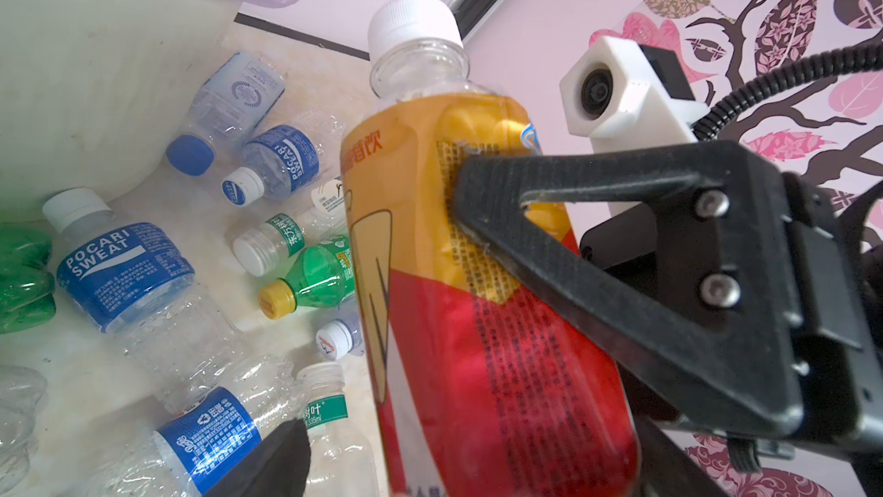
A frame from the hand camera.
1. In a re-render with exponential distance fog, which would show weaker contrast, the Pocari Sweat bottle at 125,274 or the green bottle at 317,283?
The green bottle.
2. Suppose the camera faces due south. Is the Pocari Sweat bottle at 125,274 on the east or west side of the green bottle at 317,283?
East.
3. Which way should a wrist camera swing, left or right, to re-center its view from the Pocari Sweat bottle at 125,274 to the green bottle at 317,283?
Right.
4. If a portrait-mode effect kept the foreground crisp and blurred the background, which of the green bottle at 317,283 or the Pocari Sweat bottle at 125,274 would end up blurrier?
The green bottle.
